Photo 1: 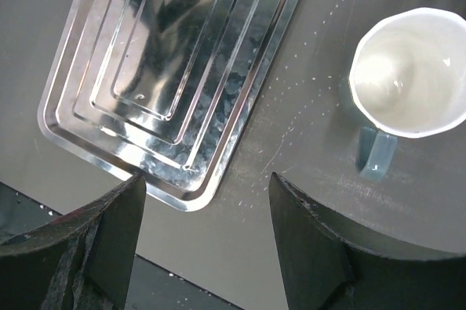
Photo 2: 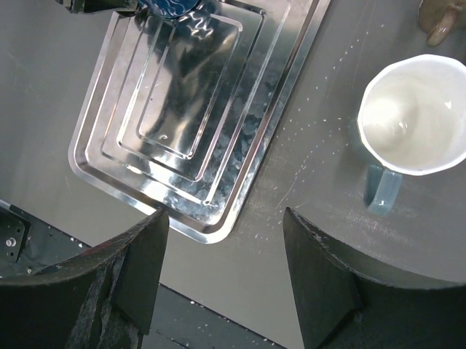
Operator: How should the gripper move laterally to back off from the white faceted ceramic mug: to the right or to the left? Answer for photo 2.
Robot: Left.
